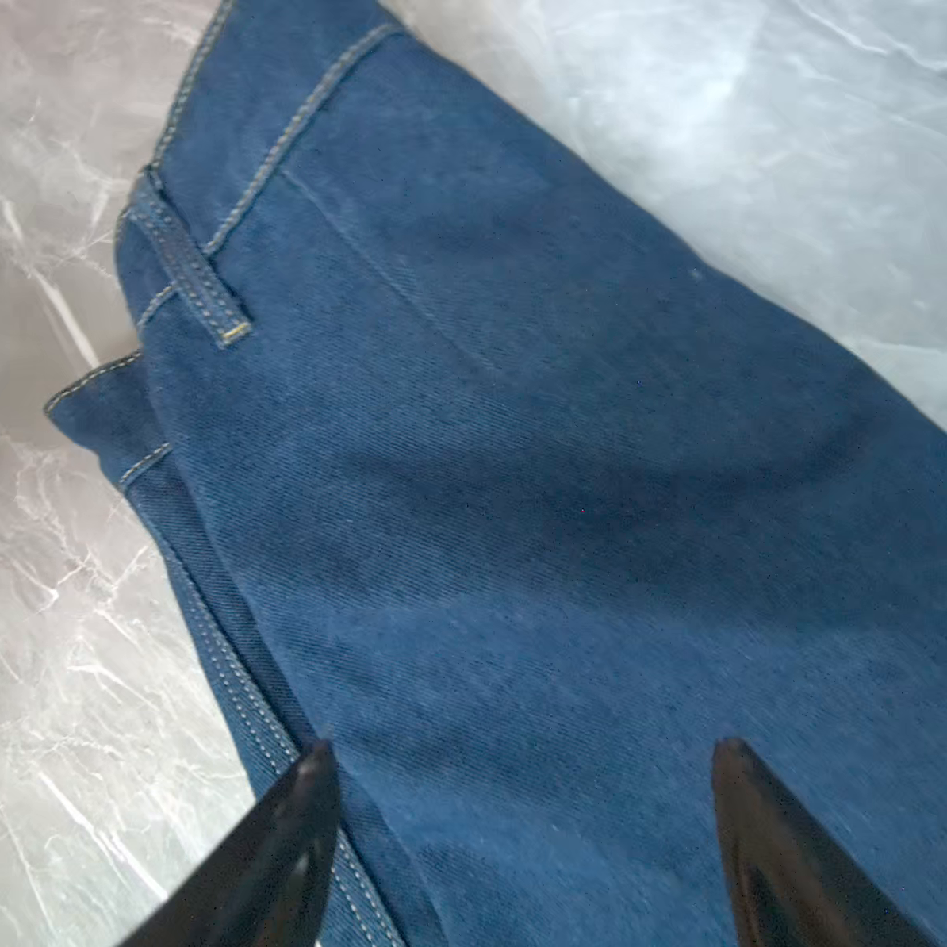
Operator: Need the left-right offset of the cloth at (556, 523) wrt the fingertips. Answer in cm. Number only. Use signs: + is left.
Robot: -1.1
Operator: please estimate depth for the cloth
Answer in cm. Number only.
Robot: 15.6
